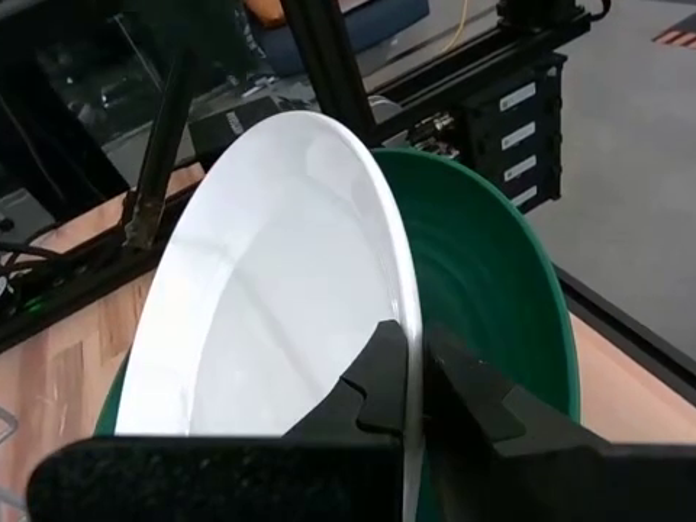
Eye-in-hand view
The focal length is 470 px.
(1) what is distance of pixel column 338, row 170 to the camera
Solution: 15 centimeters.
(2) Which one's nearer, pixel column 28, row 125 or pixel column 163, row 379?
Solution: Pixel column 163, row 379.
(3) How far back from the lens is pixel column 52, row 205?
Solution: 75 centimeters.
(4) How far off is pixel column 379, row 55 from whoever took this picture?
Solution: 145 centimeters.
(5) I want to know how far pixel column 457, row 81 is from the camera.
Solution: 46 centimeters.
